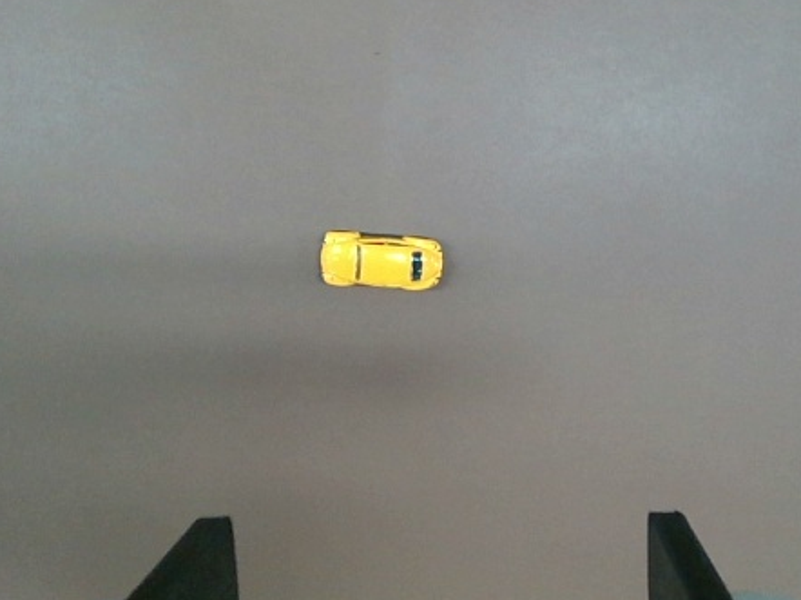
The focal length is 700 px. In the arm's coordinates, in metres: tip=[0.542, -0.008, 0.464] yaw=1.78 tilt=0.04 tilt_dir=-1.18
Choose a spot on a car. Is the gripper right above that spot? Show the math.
Car: at (381, 261)
Where the gripper would land: (494, 271)
Error right in the image ≈ -0.093 m
Error up in the image ≈ 0.015 m
Image right, in the arm's axes = (cos(yaw), sin(yaw)) = (cos(1.78), sin(1.78)) = (-0.208, 0.978)
Image up, in the arm's axes = (-sin(yaw), cos(yaw)) = (-0.978, -0.208)
Move = error right · image right + error up · image up = -0.093 · (-0.208, 0.978) + 0.015 · (-0.978, -0.208) = (0.005, -0.094) m
Target = tip + move = (0.542, -0.008) + (0.005, -0.094) = (0.547, -0.102) m
Length of the move = √(0.005² + (-0.094)²) = 0.094 m
Lined up (within 0.02 m)? 0.094 ≥ 0.02, so no
